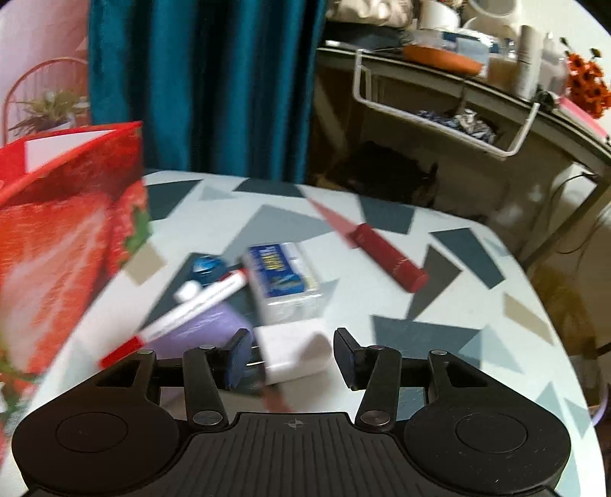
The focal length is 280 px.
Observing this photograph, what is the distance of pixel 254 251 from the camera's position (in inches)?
10.01

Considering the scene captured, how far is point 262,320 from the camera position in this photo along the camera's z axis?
0.223 m

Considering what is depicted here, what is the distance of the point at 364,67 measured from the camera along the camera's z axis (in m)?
0.465

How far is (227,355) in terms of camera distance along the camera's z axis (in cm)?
9.9

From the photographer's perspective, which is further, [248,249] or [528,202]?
[528,202]

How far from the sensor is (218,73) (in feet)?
1.325

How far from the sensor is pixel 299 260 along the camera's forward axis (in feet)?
0.822

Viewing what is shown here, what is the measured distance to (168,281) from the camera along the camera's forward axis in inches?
9.83

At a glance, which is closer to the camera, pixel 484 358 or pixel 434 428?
pixel 434 428

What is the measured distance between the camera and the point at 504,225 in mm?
819

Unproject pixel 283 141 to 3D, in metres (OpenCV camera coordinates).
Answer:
(-0.019, -0.277, 0.588)

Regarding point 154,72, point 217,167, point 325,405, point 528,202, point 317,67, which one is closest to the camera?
point 325,405

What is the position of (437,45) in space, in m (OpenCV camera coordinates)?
(0.363, -0.554, 0.480)

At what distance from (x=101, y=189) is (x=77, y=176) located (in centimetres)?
3.4

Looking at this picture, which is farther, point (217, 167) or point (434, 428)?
point (217, 167)

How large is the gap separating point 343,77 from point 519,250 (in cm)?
87.2

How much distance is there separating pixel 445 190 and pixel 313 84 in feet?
2.169

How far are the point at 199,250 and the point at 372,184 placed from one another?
25.78 inches

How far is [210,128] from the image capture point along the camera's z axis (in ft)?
1.540

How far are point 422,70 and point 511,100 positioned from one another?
17.7cm

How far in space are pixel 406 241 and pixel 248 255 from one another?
215 millimetres

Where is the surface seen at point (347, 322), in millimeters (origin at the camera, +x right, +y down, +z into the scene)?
(47, 46, 236)

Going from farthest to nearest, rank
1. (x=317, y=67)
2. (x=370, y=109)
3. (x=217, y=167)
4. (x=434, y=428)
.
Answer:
(x=370, y=109), (x=317, y=67), (x=217, y=167), (x=434, y=428)
